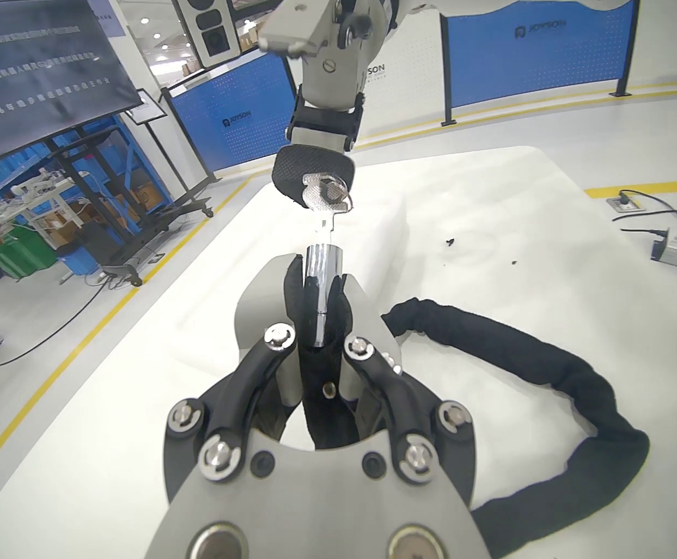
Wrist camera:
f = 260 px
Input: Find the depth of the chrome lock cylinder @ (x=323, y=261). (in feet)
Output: 0.4 ft
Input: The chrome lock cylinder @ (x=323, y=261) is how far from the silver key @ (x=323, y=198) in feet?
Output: 0.1 ft
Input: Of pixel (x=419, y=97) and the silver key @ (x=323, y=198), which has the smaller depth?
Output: the silver key @ (x=323, y=198)
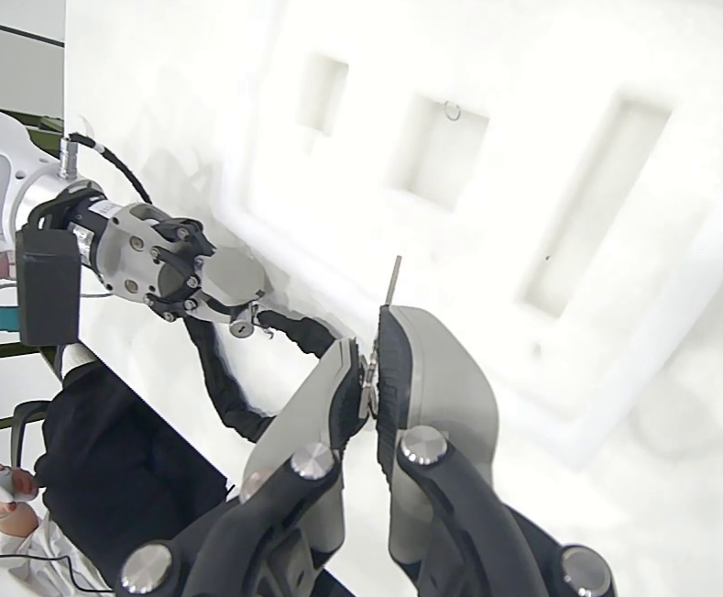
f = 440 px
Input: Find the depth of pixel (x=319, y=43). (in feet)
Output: 0.9 ft
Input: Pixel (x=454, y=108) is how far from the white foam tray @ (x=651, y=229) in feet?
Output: 0.4 ft
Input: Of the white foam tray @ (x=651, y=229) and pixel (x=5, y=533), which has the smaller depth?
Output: the white foam tray @ (x=651, y=229)
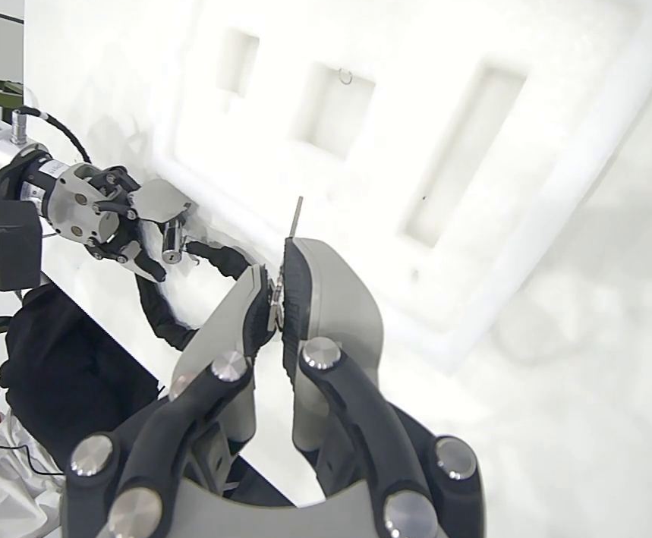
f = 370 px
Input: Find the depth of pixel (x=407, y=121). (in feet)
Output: 0.7 ft
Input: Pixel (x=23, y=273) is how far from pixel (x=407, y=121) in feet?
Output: 1.0 ft
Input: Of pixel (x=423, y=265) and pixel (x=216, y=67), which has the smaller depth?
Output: pixel (x=423, y=265)
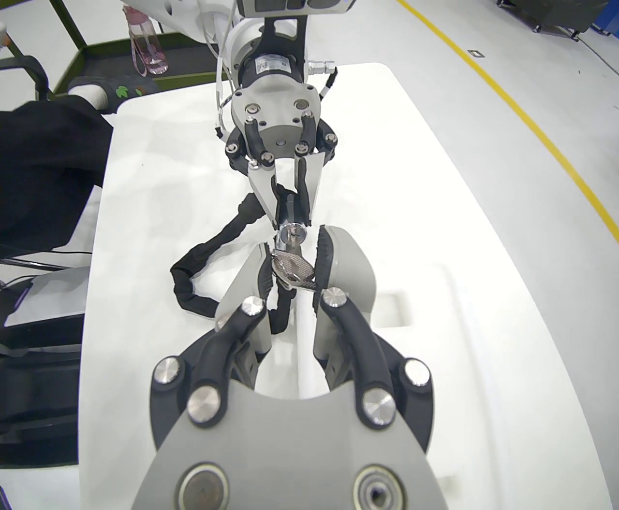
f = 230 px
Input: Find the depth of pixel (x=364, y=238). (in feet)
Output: 1.1 ft
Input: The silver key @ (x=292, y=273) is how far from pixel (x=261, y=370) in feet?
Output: 0.6 ft
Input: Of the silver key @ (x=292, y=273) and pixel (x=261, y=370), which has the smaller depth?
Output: the silver key @ (x=292, y=273)
